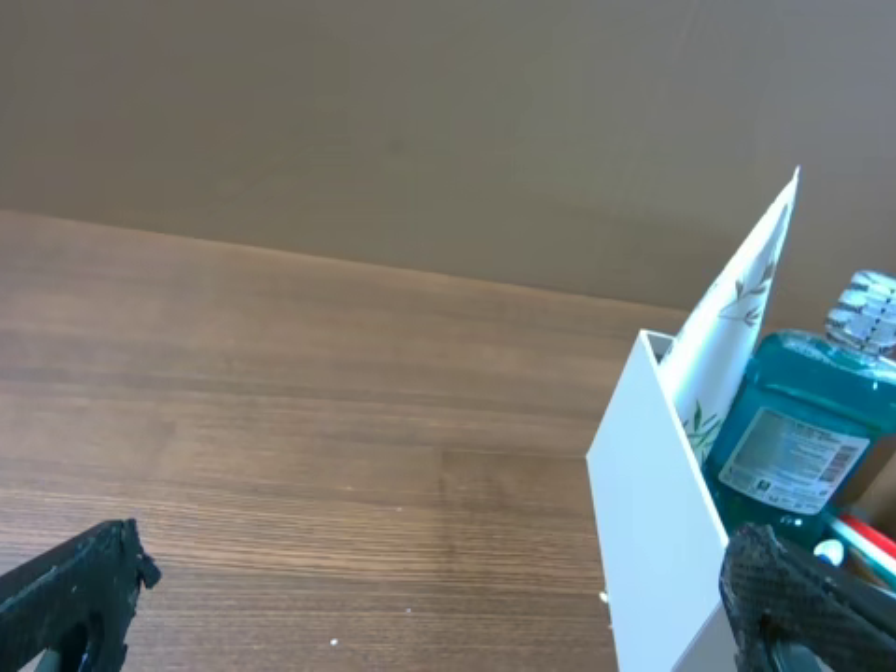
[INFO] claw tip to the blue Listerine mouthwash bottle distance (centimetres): 29.3
